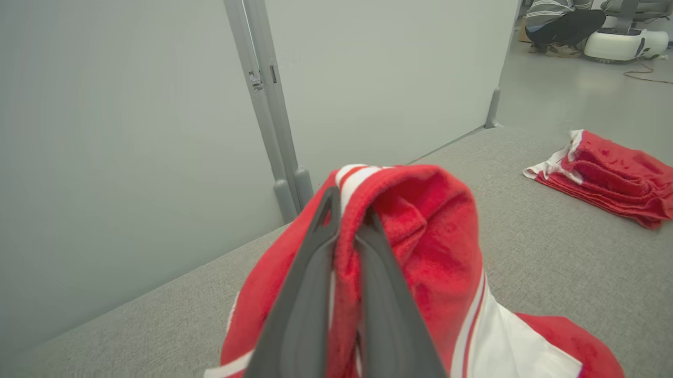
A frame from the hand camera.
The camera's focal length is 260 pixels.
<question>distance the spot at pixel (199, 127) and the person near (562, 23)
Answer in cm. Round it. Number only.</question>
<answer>286</answer>
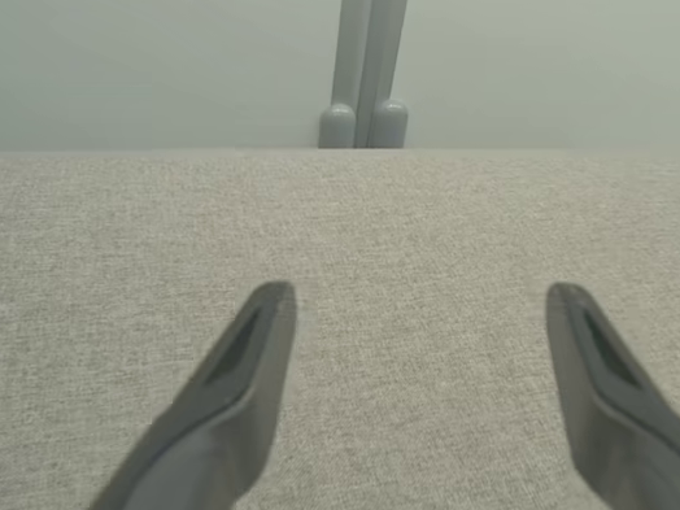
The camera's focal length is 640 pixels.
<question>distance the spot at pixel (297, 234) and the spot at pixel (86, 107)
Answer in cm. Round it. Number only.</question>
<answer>40</answer>
